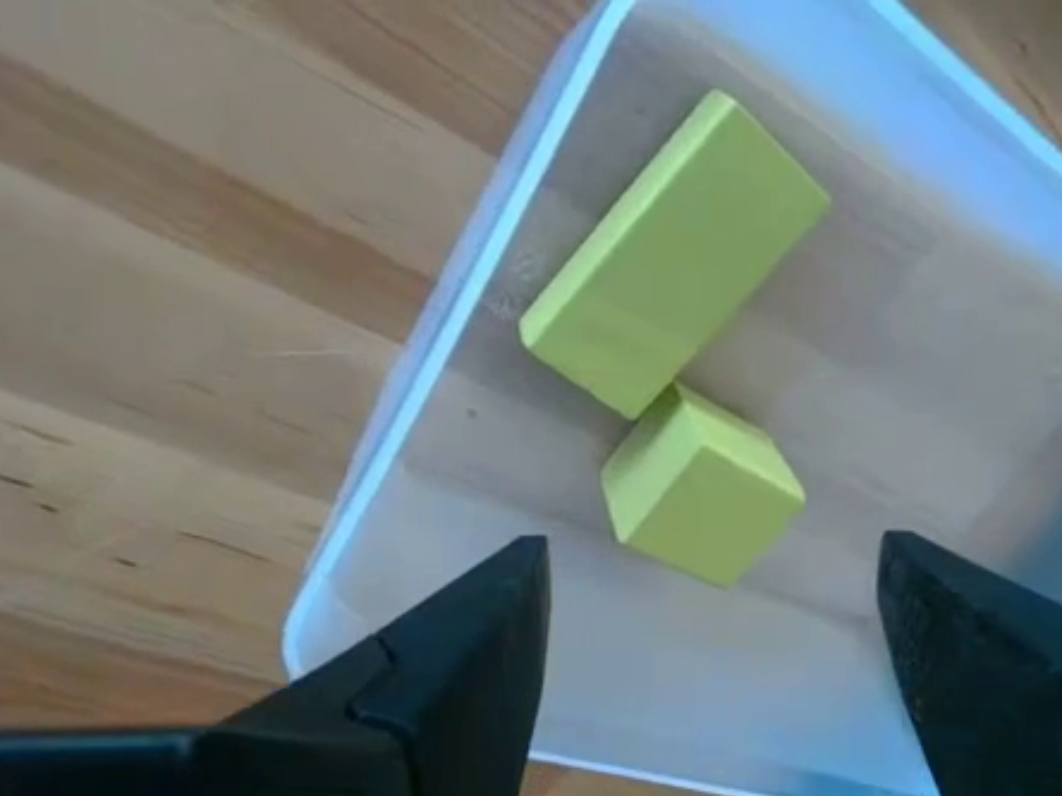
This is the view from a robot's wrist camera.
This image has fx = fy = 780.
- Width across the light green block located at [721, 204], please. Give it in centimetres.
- Approx. 3.2 centimetres
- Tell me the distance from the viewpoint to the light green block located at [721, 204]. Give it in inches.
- Approx. 5.8 inches
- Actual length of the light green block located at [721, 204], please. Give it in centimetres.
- Approx. 6.0 centimetres
